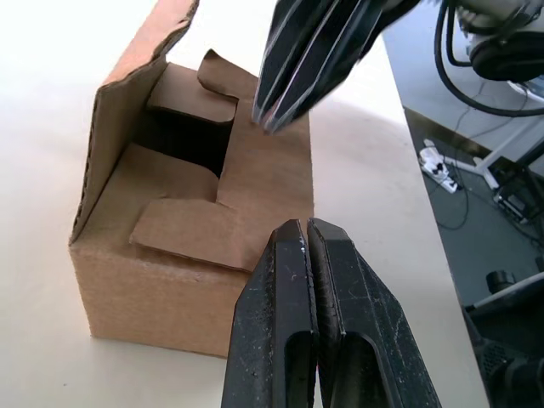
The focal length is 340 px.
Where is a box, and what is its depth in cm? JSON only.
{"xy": [189, 189], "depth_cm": 10.6}
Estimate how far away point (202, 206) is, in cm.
10.1
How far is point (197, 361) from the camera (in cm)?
12.9
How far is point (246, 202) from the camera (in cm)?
10.9
